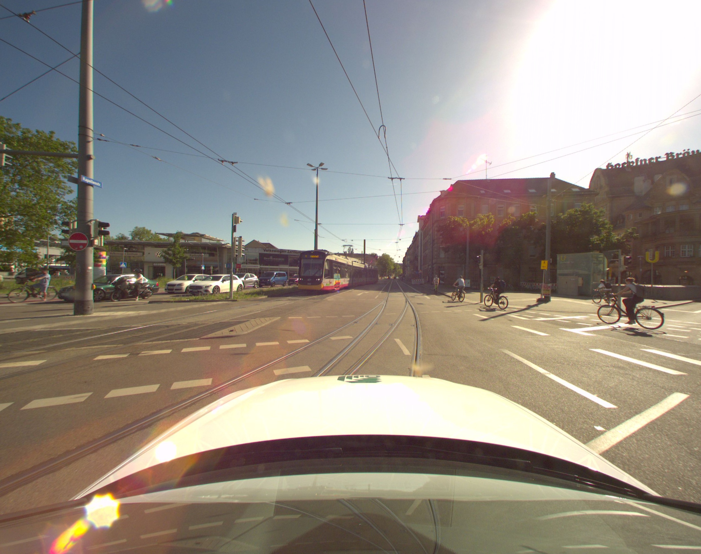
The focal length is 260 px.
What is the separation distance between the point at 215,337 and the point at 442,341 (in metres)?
5.59

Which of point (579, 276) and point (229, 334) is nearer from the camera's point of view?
point (229, 334)

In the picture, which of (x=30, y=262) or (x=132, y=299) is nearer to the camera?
(x=132, y=299)

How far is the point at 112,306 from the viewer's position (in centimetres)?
1257

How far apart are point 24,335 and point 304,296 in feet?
46.0

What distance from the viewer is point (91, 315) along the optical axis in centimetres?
887

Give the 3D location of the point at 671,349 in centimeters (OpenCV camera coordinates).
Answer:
(700, 163, 581)

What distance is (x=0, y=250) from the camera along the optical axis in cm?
2833

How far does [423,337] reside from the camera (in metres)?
6.95

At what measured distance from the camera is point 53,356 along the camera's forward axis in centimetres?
509

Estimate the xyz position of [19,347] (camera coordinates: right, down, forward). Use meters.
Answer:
(-7.10, 1.50, 5.53)

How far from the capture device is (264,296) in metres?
17.8

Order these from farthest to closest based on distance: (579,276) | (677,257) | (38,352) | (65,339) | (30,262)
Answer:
1. (677,257)
2. (30,262)
3. (579,276)
4. (65,339)
5. (38,352)

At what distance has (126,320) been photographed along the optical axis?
880 cm

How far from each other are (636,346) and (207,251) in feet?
224

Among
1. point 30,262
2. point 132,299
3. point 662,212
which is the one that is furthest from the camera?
point 662,212

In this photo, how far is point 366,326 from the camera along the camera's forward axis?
865 cm

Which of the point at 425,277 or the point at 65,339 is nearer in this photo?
the point at 65,339

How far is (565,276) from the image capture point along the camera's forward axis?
2579 centimetres

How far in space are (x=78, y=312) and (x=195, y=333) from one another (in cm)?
733

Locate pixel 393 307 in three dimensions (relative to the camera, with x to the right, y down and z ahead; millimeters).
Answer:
(2030, 1680, 13997)

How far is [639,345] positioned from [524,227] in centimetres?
3807

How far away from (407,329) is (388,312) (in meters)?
3.90
